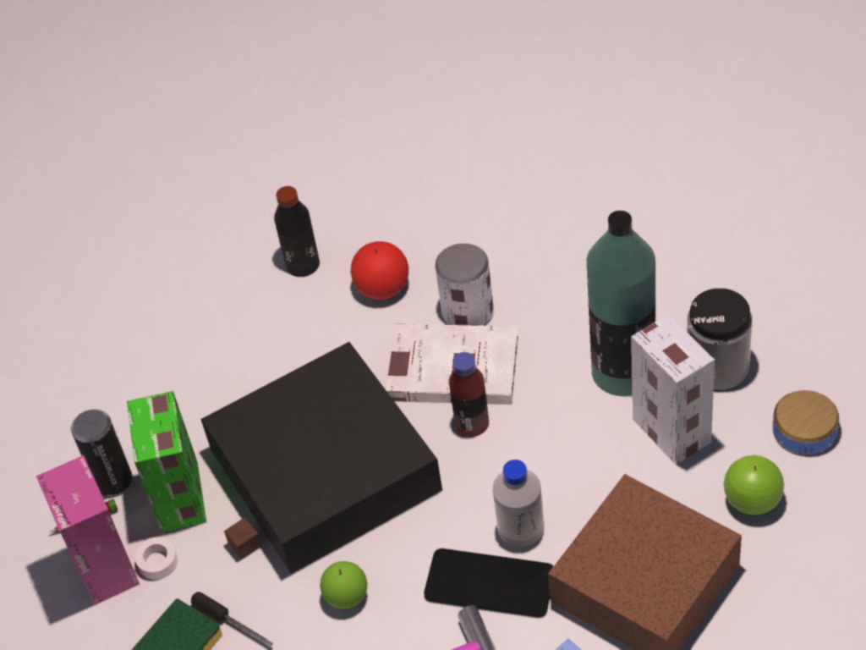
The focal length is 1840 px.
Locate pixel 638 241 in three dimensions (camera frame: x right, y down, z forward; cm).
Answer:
(25.8, -10.5, 230.8)

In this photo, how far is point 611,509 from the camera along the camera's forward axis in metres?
2.302

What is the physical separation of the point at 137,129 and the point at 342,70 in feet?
1.117

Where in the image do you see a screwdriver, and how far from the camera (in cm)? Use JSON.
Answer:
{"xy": [220, 613], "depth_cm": 232.1}

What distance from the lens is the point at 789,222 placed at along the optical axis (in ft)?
8.730

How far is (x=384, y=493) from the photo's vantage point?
235.8cm

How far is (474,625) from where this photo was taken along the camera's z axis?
226.8 centimetres

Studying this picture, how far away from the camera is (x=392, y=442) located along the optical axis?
7.853 feet

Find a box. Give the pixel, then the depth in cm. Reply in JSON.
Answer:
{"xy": [672, 388], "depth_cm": 229.9}

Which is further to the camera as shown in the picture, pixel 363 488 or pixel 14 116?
pixel 14 116

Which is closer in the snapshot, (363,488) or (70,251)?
(363,488)

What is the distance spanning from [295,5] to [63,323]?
2.378ft

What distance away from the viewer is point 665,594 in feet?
7.284

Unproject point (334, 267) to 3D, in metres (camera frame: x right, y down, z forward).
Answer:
(-0.144, -0.083, 2.690)

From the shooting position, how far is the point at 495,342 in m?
2.546

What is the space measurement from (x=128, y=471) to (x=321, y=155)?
63.4 centimetres

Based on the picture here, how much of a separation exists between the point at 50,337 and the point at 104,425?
32.6cm

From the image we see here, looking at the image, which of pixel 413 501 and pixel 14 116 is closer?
pixel 413 501

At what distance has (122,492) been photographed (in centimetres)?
247.0
